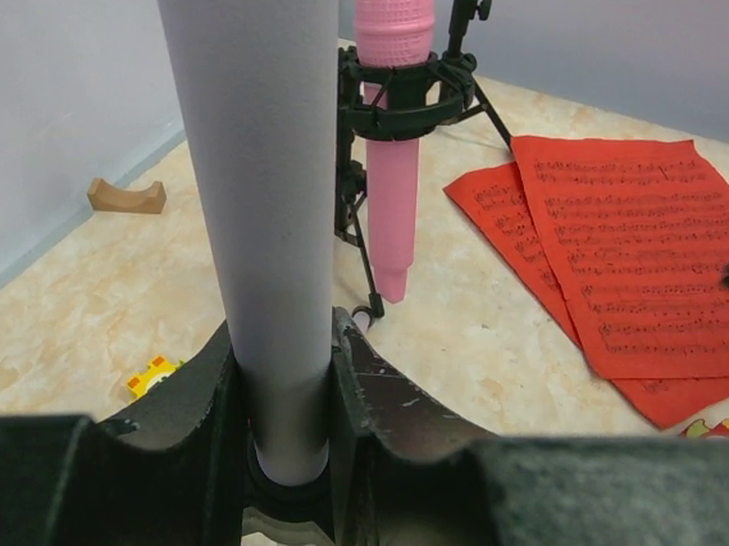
Query: Stretching a string straight from the camera to each, which of the small black tripod at pixel (352, 212) or the silver tripod pole at pixel (263, 173) needs more string?
Result: The small black tripod.
Query: If the pink microphone at pixel (393, 186) were pushed directly away from the silver tripod pole at pixel (263, 173), would it move to the right or left in the image?
Result: Right.
Query: Suppose someone mistakenly exchanged the positions of the pink microphone at pixel (393, 186) and the silver tripod pole at pixel (263, 173). Would the silver tripod pole at pixel (263, 173) end up on the right or left of the pink microphone at pixel (393, 186) from this camera's view?
Result: Right.
Query: Considering only the small black tripod at pixel (352, 212) and the silver tripod pole at pixel (263, 173), is the small black tripod at pixel (352, 212) in the background or the foreground?
Result: The background.
